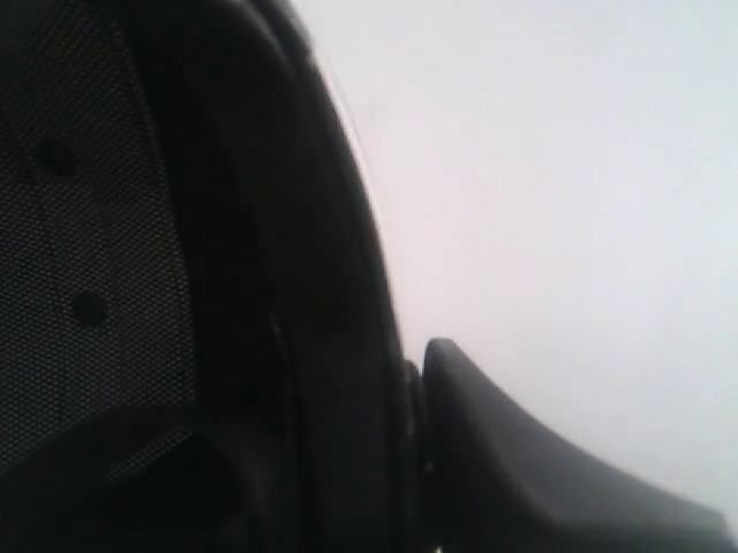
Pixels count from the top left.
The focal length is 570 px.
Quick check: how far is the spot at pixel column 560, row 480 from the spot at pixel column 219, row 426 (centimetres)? I'd say 4.4 cm.
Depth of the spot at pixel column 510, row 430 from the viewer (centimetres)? It's roughly 8.1 cm from the lens.
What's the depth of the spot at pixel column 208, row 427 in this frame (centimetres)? Its depth is about 7.9 cm.
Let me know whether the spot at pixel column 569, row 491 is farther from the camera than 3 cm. Yes
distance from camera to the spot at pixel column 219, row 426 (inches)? 3.1 in from the camera.
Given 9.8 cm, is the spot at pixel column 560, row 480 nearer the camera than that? Yes
